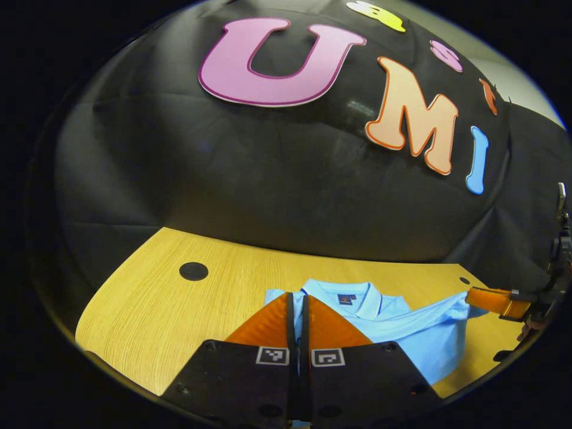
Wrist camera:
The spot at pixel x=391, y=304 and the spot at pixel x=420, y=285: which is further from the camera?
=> the spot at pixel x=420, y=285
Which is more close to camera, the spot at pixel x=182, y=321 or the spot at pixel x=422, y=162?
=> the spot at pixel x=182, y=321
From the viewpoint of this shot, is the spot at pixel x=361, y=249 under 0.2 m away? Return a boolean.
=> false
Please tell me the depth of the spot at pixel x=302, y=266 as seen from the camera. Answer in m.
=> roughly 0.368 m
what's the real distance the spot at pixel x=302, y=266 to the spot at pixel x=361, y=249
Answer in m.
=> roughly 0.165 m
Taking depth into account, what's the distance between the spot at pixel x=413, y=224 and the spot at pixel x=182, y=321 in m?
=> roughly 0.536 m
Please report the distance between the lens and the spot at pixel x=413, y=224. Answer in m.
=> roughly 0.414 m
